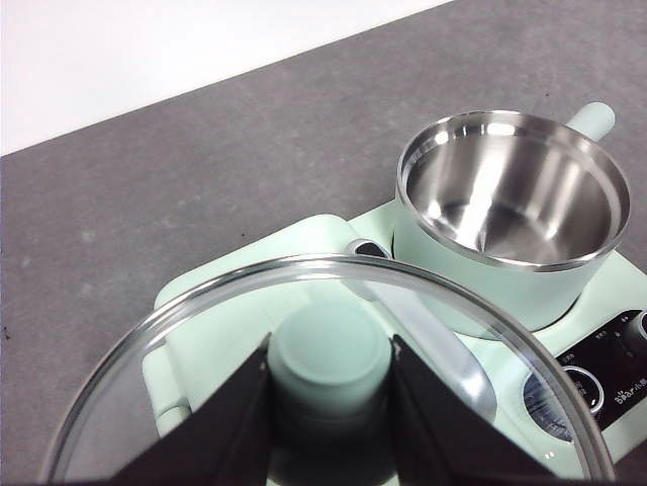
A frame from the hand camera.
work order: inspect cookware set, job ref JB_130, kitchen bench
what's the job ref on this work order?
the job ref is JB_130.

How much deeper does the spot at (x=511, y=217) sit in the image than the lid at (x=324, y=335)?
0.304 m

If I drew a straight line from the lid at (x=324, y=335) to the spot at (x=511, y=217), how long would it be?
0.346 m

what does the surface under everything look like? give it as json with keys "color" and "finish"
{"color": "dark grey", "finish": "matte"}

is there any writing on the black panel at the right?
yes, it has white markings, including a logo that looks like "bear" with some chinese characters.

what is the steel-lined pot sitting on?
it's sitting on the pale green appliance with the black control panel.

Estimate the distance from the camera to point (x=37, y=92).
0.561 m

